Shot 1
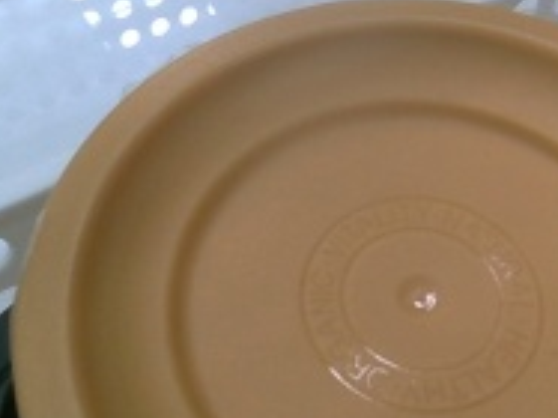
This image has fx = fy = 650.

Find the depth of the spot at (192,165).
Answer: The distance between the lens and the spot at (192,165) is 7.7 centimetres.
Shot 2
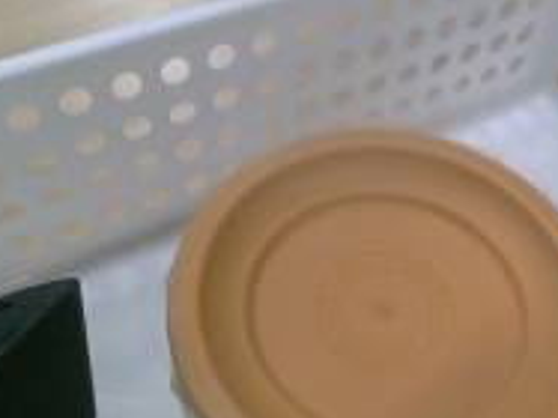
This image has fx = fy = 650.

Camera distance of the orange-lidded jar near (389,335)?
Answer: Relative to the camera, the orange-lidded jar near (389,335) sits at a depth of 11.5 centimetres.
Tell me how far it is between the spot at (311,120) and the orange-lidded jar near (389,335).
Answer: In the real scene, the spot at (311,120) and the orange-lidded jar near (389,335) are separated by 12.2 centimetres, point to point.
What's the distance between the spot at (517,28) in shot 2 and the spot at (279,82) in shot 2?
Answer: The spot at (517,28) in shot 2 and the spot at (279,82) in shot 2 are 10.2 centimetres apart.
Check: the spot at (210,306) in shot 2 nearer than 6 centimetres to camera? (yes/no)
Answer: no
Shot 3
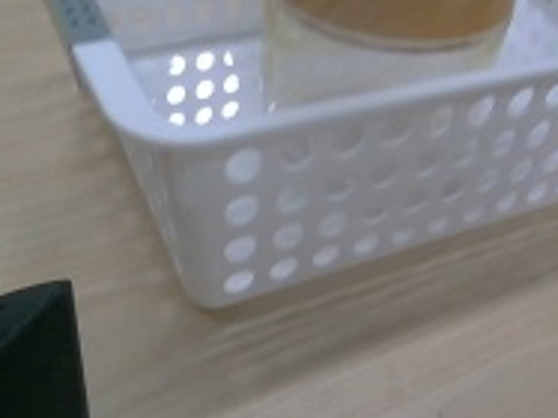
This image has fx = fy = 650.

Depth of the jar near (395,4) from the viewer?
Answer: The distance from the camera to the jar near (395,4) is 17.7 centimetres.
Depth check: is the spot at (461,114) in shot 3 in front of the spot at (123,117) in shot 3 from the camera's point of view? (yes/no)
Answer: no
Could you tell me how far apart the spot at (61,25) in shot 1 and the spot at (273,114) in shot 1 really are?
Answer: The Euclidean distance from the spot at (61,25) in shot 1 to the spot at (273,114) in shot 1 measures 16.8 centimetres.
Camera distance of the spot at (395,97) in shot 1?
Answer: The spot at (395,97) in shot 1 appears at a camera distance of 8.2 centimetres.
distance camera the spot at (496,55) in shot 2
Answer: The range from the camera to the spot at (496,55) in shot 2 is 25.1 centimetres.
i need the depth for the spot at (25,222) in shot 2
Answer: Looking through the camera, the spot at (25,222) in shot 2 is about 19.6 centimetres away.
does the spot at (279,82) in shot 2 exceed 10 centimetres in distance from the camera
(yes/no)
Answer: yes
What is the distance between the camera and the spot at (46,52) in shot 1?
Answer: Along the camera's viewing axis, the spot at (46,52) in shot 1 is 21.8 centimetres out.
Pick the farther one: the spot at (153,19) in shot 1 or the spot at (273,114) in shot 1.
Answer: Out of the spot at (153,19) in shot 1 and the spot at (273,114) in shot 1, the one further from the camera is the spot at (153,19) in shot 1.
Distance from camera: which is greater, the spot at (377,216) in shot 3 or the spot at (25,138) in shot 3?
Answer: Depth comparison of the spot at (377,216) in shot 3 and the spot at (25,138) in shot 3: the farther is the spot at (25,138) in shot 3.
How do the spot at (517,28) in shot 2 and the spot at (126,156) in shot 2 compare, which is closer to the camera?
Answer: Comparing how far the spot at (517,28) in shot 2 and the spot at (126,156) in shot 2 are from the camera, the nearer is the spot at (126,156) in shot 2.
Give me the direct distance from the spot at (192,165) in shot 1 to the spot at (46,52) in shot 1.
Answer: In the real scene, the spot at (192,165) in shot 1 and the spot at (46,52) in shot 1 are separated by 16.1 centimetres, point to point.
